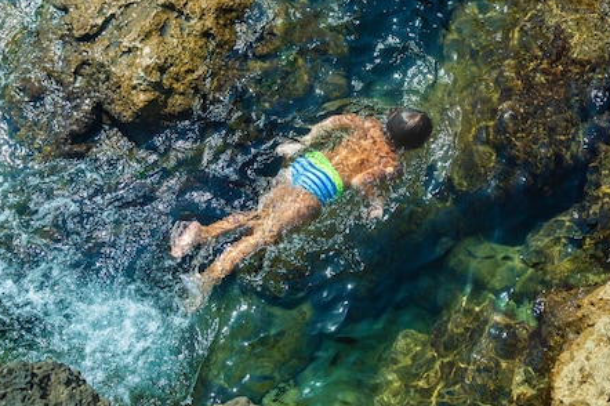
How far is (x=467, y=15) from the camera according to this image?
5955mm

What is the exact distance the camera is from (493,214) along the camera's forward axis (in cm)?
541

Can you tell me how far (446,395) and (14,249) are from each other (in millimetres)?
3839

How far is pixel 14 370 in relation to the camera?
11.6 feet

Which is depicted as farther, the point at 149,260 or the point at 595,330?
the point at 149,260

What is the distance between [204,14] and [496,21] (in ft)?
8.67

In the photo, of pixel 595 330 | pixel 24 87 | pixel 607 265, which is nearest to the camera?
pixel 595 330

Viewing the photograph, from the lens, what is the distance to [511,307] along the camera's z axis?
200 inches

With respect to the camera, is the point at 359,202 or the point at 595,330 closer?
the point at 595,330

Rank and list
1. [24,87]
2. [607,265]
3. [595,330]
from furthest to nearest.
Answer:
[24,87]
[607,265]
[595,330]

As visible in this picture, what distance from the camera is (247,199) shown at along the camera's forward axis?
572 cm

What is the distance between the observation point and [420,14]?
6.08m

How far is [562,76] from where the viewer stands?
5350 millimetres

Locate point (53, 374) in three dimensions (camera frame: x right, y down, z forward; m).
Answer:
(-1.40, 0.95, 3.69)

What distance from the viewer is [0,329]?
548cm

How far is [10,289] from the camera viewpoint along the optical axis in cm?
562

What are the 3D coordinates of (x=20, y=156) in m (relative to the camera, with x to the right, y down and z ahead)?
(-2.60, -0.43, 5.98)

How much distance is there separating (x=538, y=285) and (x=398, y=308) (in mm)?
1144

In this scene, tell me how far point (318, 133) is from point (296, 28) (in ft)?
3.36

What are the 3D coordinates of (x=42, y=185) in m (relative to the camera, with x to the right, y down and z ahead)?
(-2.35, -0.16, 5.85)

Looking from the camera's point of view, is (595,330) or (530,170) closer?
(595,330)

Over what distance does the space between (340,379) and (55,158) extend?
3177mm

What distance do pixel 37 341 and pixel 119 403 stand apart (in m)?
0.91
